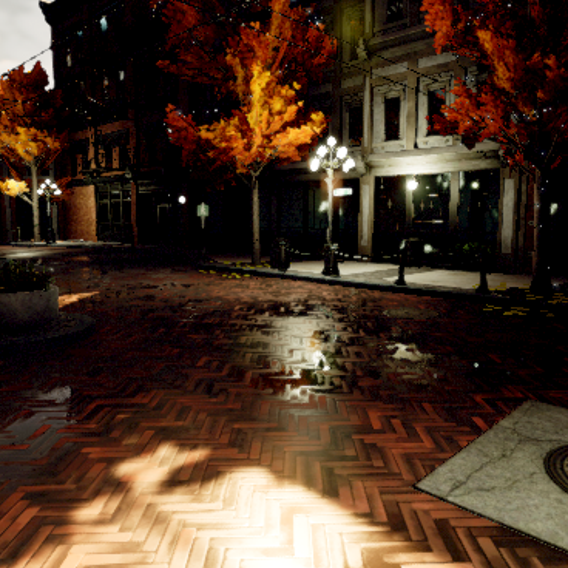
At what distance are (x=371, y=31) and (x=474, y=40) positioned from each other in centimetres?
707

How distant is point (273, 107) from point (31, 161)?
22.9 meters

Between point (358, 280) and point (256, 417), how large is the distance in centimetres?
852

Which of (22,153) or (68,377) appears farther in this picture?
(22,153)

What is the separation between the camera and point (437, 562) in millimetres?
2404

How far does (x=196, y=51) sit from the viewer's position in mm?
17846

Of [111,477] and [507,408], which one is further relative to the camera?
[507,408]

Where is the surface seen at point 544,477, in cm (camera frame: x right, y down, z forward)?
(170, 126, 311)

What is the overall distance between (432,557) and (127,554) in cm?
153

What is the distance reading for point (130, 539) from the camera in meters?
2.69

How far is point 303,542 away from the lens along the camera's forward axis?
8.54ft

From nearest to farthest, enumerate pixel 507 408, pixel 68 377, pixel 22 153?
pixel 507 408 < pixel 68 377 < pixel 22 153

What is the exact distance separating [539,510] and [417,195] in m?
13.8

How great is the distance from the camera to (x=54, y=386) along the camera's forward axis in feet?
16.9

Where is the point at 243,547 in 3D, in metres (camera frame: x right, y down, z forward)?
(-0.20, 1.35, 2.59)

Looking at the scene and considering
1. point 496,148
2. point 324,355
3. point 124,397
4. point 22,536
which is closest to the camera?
point 22,536

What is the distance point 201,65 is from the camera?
55.6ft

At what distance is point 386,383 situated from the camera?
5.03 meters

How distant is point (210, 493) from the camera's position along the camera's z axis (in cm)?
311

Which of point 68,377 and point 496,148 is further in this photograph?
point 496,148

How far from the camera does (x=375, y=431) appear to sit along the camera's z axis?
3.91 m

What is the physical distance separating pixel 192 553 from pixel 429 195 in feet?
47.2

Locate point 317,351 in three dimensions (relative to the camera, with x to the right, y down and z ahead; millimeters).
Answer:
(449, 851, 6312)
